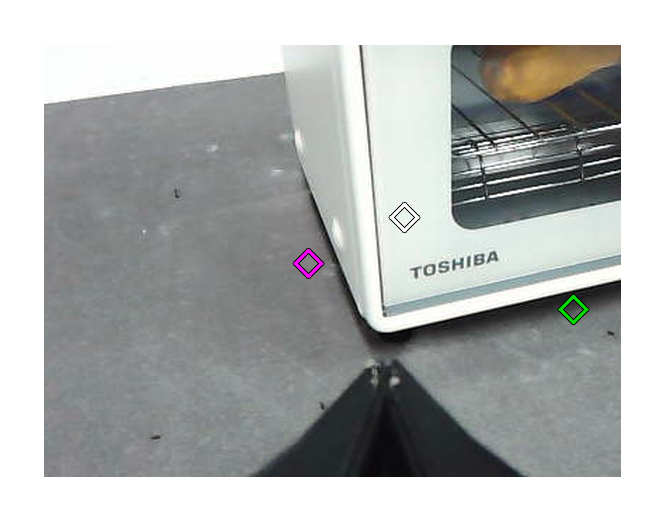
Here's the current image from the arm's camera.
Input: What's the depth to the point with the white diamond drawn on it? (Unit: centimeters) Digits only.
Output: 25.5
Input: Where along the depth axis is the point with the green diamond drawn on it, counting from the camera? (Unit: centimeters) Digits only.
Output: 32.2
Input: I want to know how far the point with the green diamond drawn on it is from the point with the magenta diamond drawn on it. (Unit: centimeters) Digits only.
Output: 15.6
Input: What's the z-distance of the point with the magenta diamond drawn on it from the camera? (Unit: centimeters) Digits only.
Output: 38.7
